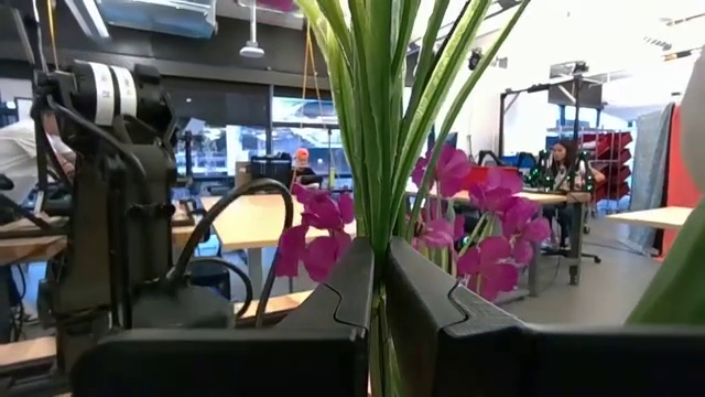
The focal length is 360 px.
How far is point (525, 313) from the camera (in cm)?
259.5
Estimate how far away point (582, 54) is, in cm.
419.5
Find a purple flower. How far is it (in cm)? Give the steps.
Position in the image: (328, 214)
Edge pixels: (308, 274), (323, 191)
Apparent span = √((323 - 308)² + (274 - 191)²) = 84 px
Physical span ≈ 4.5 cm
Distance from the camera = focal length × physical span / apparent span = 360 × 4.5 / 84 = 19.3 cm
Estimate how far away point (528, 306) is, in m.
2.727
